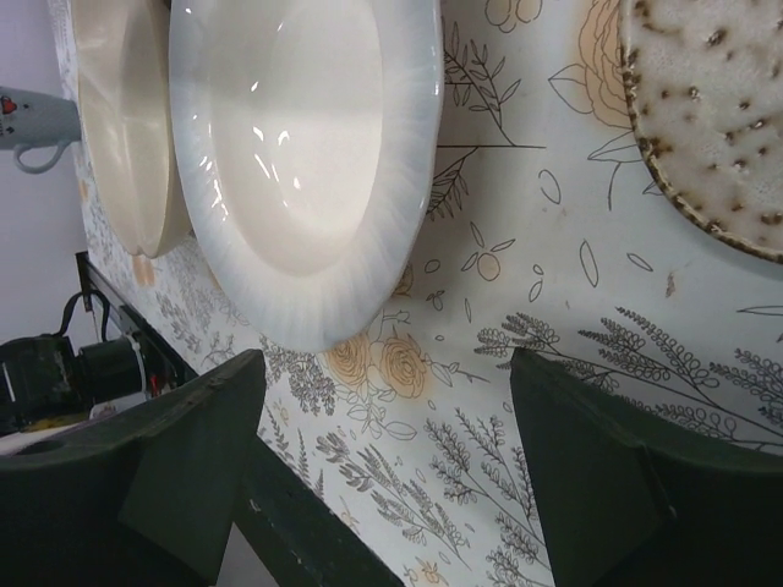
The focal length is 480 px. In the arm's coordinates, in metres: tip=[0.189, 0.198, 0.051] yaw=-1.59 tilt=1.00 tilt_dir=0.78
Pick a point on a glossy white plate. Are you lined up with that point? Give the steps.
Glossy white plate: at (308, 100)
Where the gripper would land, going straight down: (465, 335)
Offset right in the picture ≈ -0.084 m
Offset up in the picture ≈ 0.087 m
Picture right, in the arm's axes = (cos(yaw), sin(yaw)) = (cos(-1.59), sin(-1.59)) = (-0.019, -1.000)
Picture up, in the arm's axes = (-sin(yaw), cos(yaw)) = (1.000, -0.019)
Move = offset right × picture right + offset up × picture up = -0.084 × (-0.019, -1.000) + 0.087 × (1.000, -0.019) = (0.089, 0.082) m
New position = tip + move = (0.189, 0.198) + (0.089, 0.082) = (0.278, 0.280) m
Length of the move = √(0.089² + 0.082²) = 0.121 m
Lined up (within 0.02 m)? 0.121 ≥ 0.02, so no
